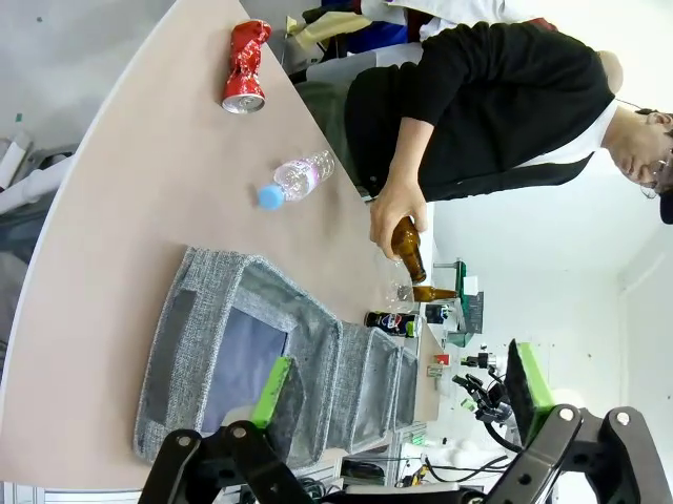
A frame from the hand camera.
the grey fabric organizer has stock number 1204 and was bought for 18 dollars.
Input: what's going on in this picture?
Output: a person in a dark top is holding a brown glass bottle at a table with cans, bottles and a grey fabric organizer, while a robot gripper with green tips reaches in.
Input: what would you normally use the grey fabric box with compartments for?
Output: storing and sorting things
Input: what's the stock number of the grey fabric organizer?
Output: it's 1204
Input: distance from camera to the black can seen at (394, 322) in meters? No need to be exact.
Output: Roughly 0.90 m.
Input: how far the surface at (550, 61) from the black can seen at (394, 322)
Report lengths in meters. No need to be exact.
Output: Roughly 0.68 m.
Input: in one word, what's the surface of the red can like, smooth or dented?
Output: dented
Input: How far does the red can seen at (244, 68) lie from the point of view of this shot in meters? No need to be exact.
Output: Roughly 0.41 m.
